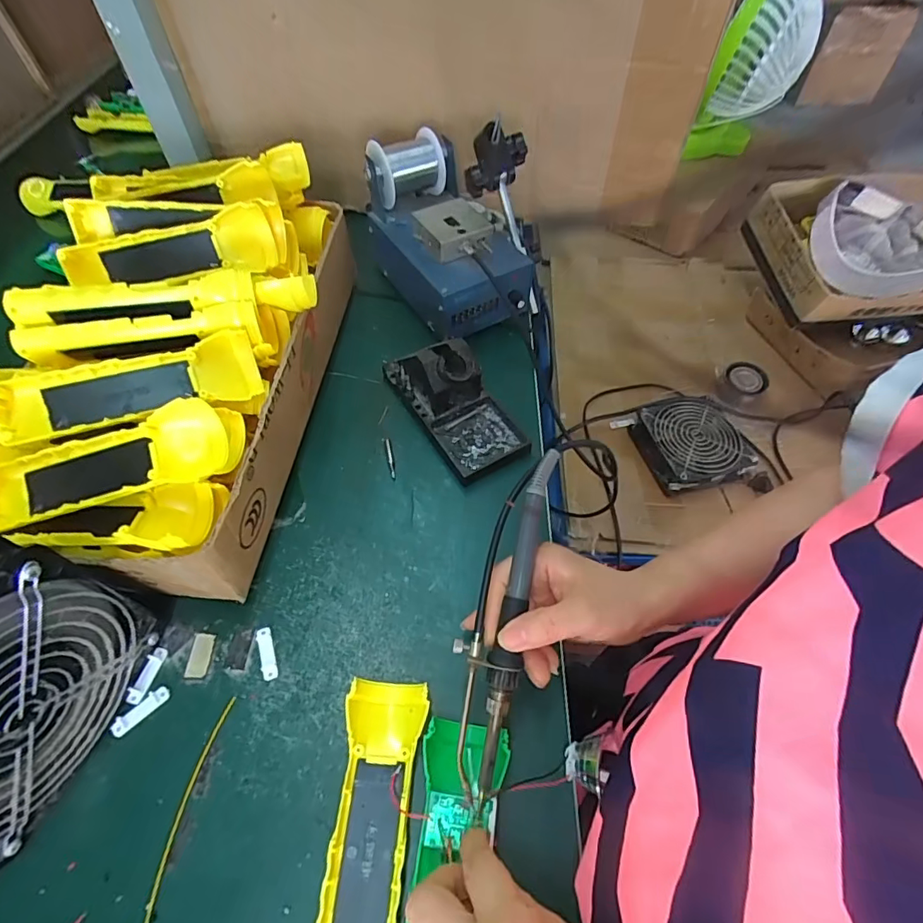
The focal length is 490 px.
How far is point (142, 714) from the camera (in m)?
0.332
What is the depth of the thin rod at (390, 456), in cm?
45.2
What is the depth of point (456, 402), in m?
0.422
